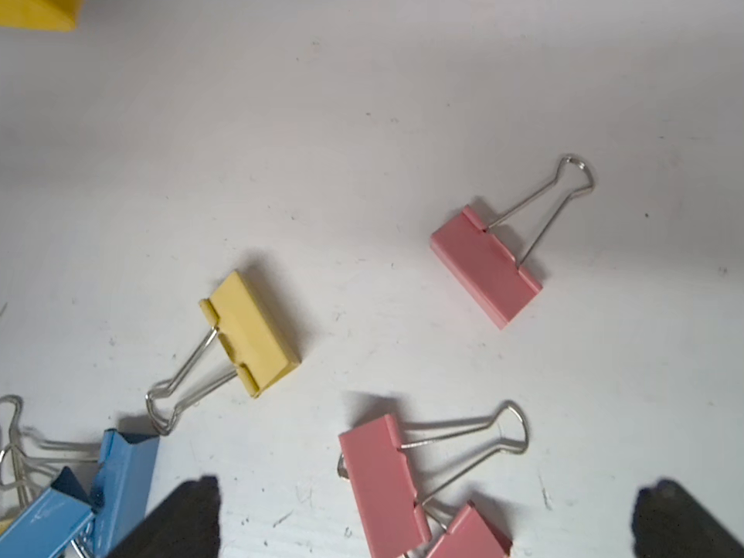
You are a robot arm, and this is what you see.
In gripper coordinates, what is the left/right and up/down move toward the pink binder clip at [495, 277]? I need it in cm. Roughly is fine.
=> Right: 3cm, then down: 5cm
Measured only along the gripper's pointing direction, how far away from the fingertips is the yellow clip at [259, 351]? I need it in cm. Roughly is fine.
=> Around 13cm
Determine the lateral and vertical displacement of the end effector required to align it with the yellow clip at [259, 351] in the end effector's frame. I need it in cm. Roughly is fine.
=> Left: 8cm, then down: 8cm
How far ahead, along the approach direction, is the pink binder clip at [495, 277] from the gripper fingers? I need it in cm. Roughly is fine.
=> Around 14cm
